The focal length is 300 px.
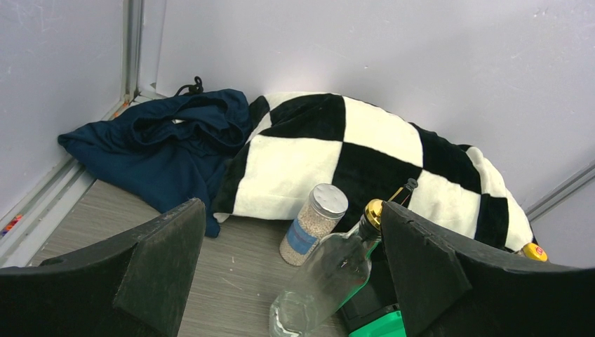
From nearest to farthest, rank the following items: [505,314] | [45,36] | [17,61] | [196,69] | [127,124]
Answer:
[505,314] → [17,61] → [45,36] → [127,124] → [196,69]

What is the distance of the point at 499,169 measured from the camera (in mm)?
846

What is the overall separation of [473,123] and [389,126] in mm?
335

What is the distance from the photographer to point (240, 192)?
470mm

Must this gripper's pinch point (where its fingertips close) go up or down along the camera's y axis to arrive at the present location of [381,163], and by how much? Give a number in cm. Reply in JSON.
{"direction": "up", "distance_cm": 3.0}

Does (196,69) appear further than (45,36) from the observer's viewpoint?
Yes

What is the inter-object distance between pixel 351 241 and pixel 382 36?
1.628 ft

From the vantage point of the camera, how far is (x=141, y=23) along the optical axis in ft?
2.03

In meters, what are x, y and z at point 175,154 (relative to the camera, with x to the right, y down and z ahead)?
(-0.234, -0.031, 0.583)

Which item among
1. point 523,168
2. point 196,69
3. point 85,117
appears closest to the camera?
point 85,117

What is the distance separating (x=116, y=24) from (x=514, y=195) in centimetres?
111.4

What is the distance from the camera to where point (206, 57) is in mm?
670

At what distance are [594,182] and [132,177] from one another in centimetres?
112.4

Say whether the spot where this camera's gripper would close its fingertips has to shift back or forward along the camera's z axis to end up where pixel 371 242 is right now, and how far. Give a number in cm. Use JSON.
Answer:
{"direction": "forward", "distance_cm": 14.2}

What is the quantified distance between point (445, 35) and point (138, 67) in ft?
2.20

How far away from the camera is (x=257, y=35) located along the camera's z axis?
0.64 m

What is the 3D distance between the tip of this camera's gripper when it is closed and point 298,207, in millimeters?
352

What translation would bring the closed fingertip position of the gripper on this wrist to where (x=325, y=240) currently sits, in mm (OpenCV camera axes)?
(34, 59, 182)

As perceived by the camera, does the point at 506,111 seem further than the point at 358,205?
Yes

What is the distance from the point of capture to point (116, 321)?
76 mm

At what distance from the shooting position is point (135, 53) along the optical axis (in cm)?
65.1

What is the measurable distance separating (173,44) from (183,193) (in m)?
0.35

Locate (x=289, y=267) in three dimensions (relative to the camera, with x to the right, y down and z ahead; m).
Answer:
(-0.013, 0.162, 0.506)

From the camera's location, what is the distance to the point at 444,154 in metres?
0.56

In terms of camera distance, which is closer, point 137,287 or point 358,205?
point 137,287

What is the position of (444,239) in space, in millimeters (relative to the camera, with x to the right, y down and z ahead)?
(45, 21, 92)

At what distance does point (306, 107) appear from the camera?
1.792 ft
